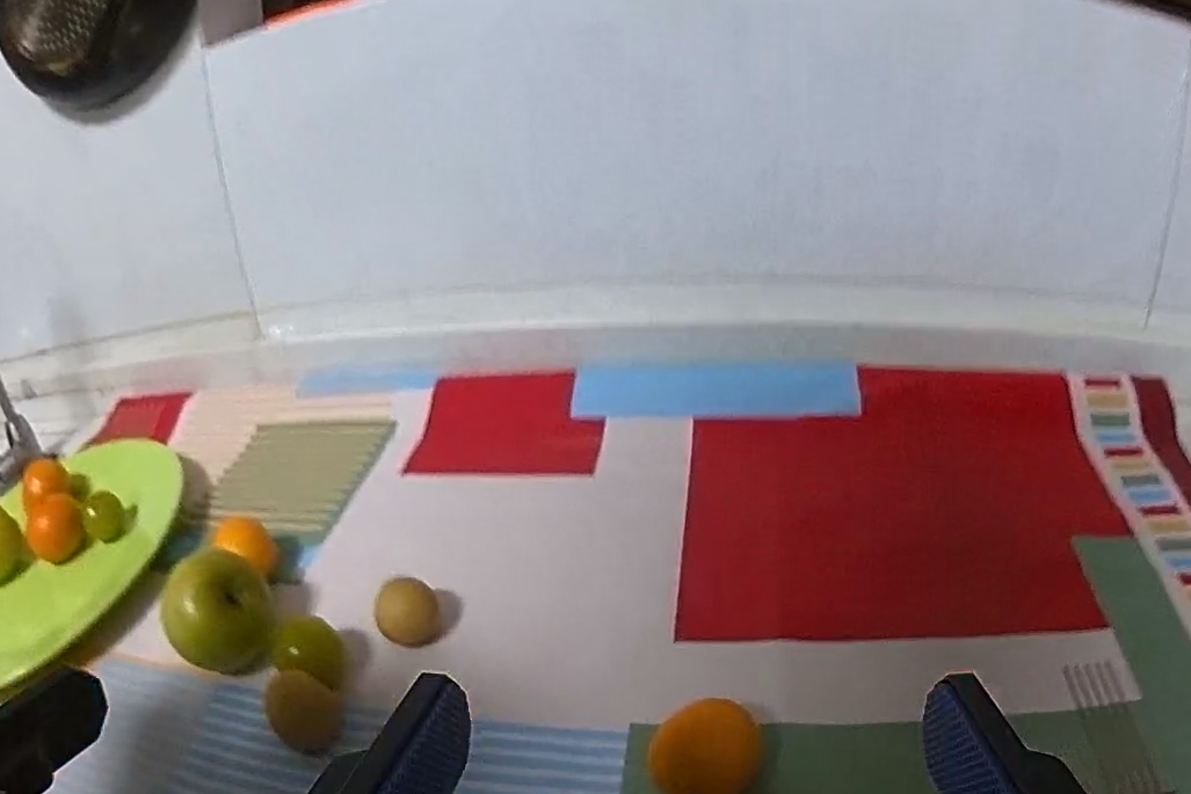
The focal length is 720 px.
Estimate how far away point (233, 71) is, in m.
0.312
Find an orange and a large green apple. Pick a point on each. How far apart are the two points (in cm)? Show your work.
Orange: pixel (707, 750), depth: about 19.4 cm
Large green apple: pixel (218, 604), depth: about 22.4 cm
Difference in the image plane: about 18.6 cm
Depth difference = 22.4 - 19.4 = 3.0 cm
Straight-line distance = sqrt(difference in the image plane^2 + depth difference^2) = sqrt(18.6^2 + 3.0^2) = 18.8 cm
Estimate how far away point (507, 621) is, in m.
0.270
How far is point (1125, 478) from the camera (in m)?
0.330
